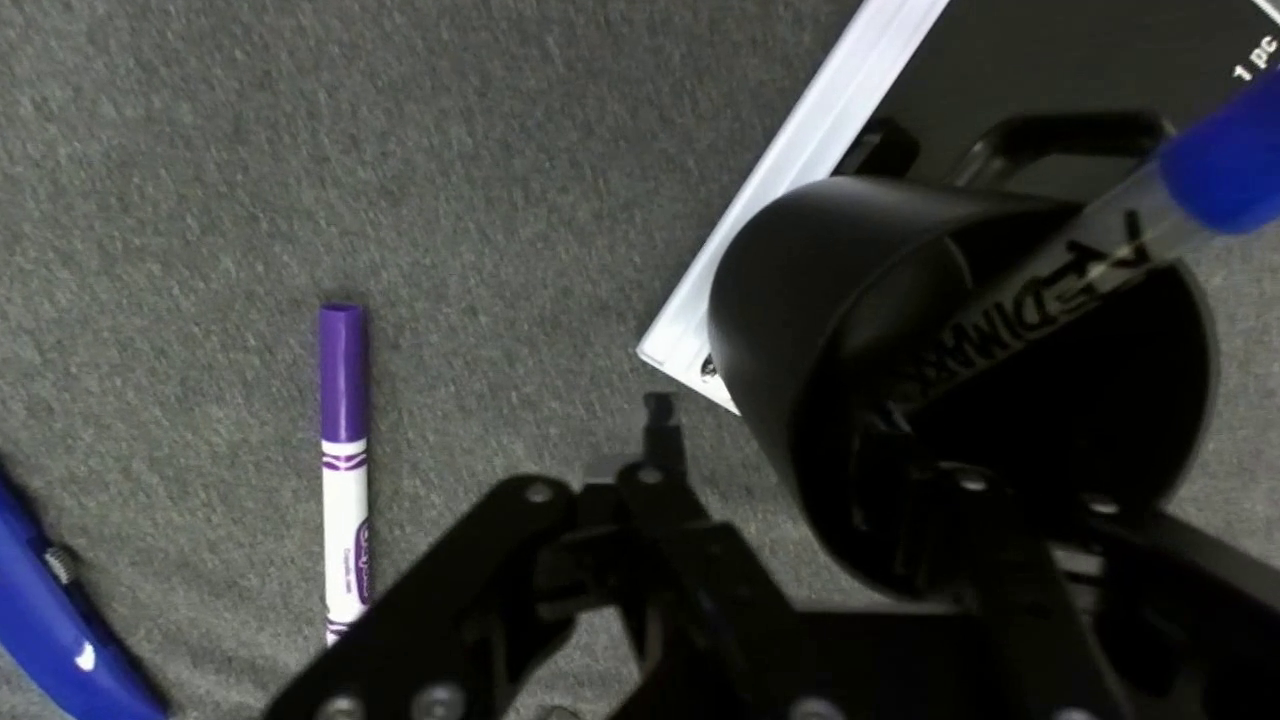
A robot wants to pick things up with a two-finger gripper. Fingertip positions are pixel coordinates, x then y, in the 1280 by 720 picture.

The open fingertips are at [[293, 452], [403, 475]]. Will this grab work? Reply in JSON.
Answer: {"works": true}

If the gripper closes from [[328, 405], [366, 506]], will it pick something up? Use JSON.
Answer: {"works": false, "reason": "too_narrow"}

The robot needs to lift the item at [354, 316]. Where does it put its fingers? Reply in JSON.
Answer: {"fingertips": [[295, 465], [400, 471]]}

